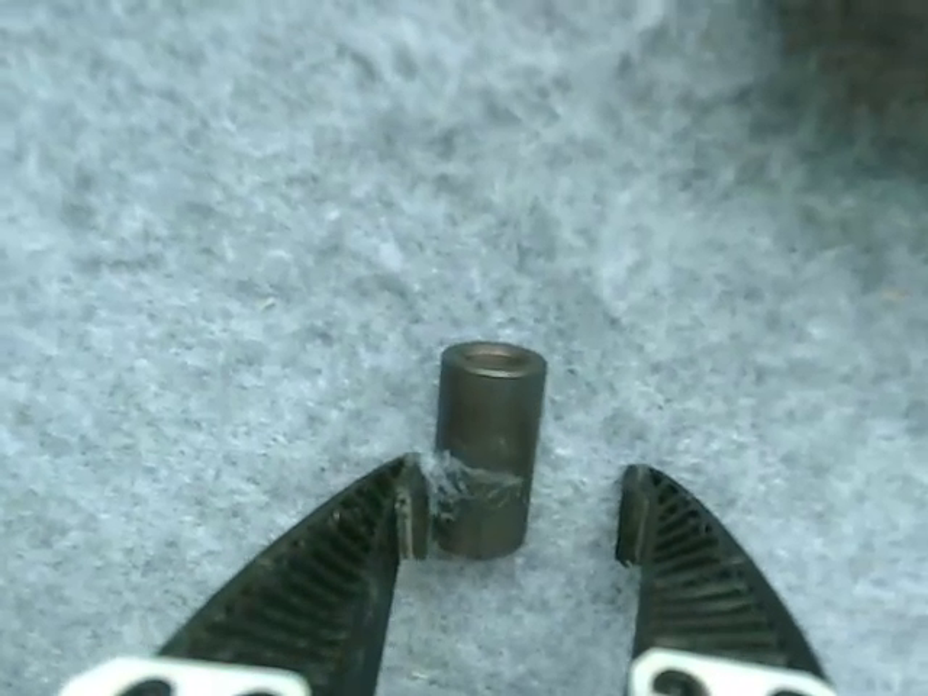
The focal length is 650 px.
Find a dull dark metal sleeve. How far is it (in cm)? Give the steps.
Location: (490, 384)
Edges: (479, 559), (495, 342)
Apparent size = sqrt((495 - 479)**2 + (559 - 342)**2) = 218 px
Real size ~ 3.6 cm
Distance = focal length * real size / apparent size = 650 * 3.6 / 218 = 10.7 cm
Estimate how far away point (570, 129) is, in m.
0.105
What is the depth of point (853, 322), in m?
0.109
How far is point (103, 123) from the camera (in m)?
0.114
